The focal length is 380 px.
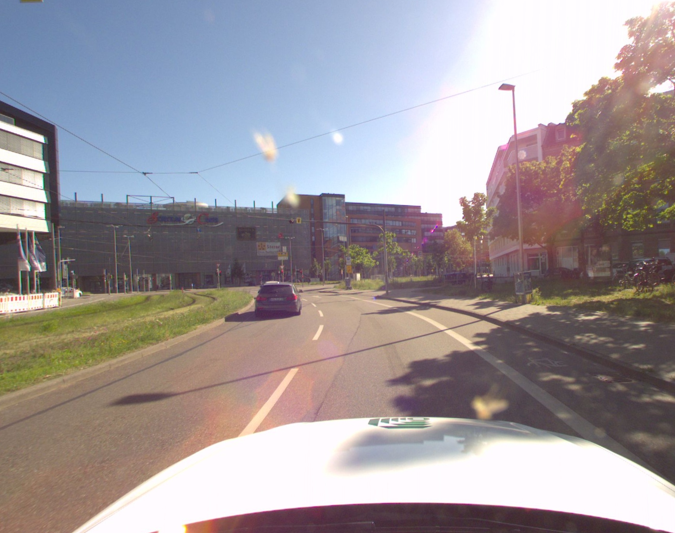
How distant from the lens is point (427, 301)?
18913mm

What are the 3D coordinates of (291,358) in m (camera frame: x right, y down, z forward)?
(-0.82, 1.72, 7.32)

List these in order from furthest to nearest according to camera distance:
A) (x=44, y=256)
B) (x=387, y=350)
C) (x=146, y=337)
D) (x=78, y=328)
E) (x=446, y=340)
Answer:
(x=44, y=256) → (x=78, y=328) → (x=146, y=337) → (x=446, y=340) → (x=387, y=350)

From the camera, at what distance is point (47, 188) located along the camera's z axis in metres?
53.5

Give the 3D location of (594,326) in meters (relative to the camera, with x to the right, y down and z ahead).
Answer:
(5.94, 1.37, 7.87)

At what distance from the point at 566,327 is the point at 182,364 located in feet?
26.9

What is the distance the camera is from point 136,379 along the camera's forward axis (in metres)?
6.46

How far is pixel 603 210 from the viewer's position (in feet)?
50.0

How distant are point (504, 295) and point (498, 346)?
1083cm

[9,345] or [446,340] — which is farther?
[9,345]

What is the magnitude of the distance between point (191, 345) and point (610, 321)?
10184 millimetres

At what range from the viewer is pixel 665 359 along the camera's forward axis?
5.09m

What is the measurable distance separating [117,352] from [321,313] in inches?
358

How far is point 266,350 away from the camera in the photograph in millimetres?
8374

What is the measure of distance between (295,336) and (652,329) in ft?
27.1

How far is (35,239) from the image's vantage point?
43187 mm

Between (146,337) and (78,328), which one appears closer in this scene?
(146,337)

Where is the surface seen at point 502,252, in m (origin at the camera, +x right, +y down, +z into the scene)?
(27.98, -2.32, 59.90)

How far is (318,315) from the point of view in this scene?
15.9m

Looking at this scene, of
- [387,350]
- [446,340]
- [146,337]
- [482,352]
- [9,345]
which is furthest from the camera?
[9,345]

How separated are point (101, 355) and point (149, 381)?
2.30m

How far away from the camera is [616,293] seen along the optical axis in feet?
46.1

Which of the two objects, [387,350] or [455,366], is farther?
[387,350]
